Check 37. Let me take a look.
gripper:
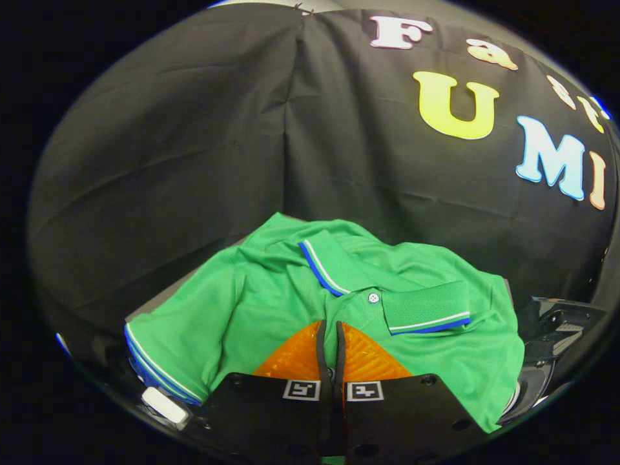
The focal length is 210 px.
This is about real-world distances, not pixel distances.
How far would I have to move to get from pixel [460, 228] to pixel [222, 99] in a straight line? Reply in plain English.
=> The distance from pixel [460, 228] to pixel [222, 99] is 95.9 cm.
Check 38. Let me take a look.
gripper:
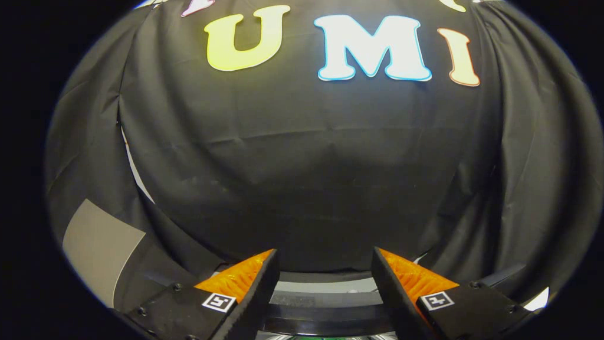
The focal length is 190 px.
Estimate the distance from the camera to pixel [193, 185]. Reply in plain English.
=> The distance between the lens and pixel [193, 185] is 74.3 cm.
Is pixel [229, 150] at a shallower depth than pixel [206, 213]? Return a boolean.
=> True
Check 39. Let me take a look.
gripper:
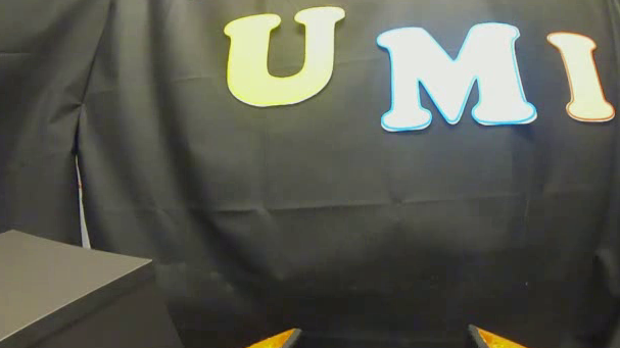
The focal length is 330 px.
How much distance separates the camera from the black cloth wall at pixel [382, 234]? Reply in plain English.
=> The depth of the black cloth wall at pixel [382, 234] is 70.4 cm.
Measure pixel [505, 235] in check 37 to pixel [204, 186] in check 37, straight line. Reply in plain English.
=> The distance from pixel [505, 235] in check 37 to pixel [204, 186] in check 37 is 105.5 cm.
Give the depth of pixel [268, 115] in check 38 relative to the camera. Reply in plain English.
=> The camera is separated from pixel [268, 115] in check 38 by 60.1 cm.
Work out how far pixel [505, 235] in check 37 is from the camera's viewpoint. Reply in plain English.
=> Measured from the camera, pixel [505, 235] in check 37 is 52.8 cm away.
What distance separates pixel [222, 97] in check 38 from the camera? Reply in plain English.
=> Pixel [222, 97] in check 38 appears at a camera distance of 58.8 cm.
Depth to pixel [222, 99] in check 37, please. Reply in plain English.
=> The distance from the camera to pixel [222, 99] in check 37 is 48.9 cm.
